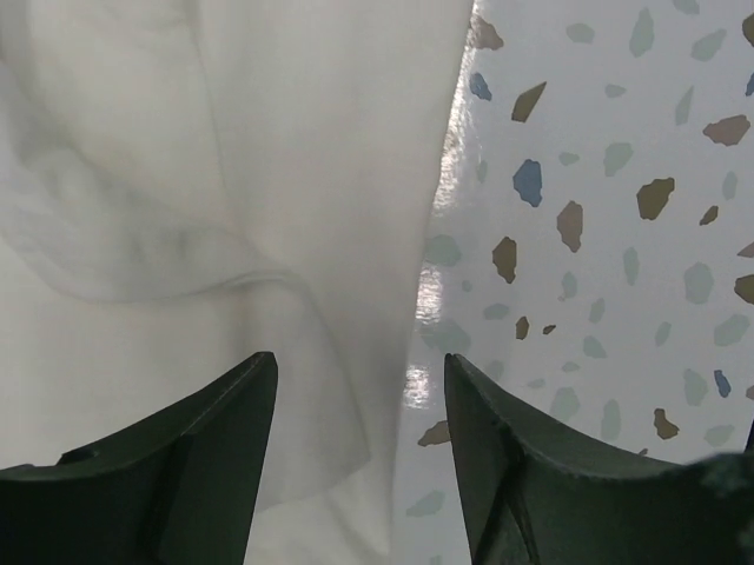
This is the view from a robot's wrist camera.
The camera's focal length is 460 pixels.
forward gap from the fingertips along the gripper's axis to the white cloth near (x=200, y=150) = 6.7 cm
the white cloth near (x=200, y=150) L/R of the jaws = left
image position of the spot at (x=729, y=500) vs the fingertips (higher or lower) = lower
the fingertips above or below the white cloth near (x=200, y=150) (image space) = below
